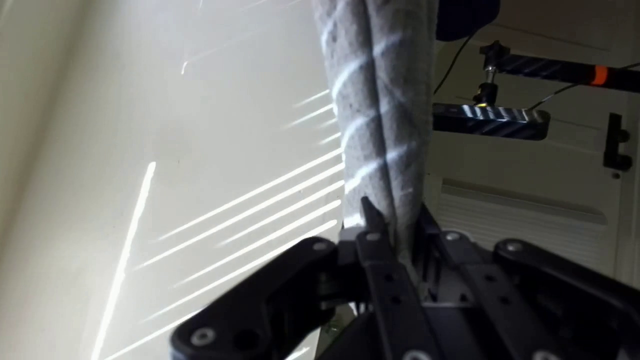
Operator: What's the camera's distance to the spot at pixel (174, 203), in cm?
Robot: About 37.5 centimetres
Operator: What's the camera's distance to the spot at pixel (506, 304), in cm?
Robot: About 8.7 centimetres
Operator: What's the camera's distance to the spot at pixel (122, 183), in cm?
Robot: About 37.4 centimetres
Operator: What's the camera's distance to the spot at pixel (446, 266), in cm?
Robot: About 10.9 centimetres
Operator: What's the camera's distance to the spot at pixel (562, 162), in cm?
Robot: About 148.9 centimetres
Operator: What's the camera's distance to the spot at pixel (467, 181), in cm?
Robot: About 144.7 centimetres
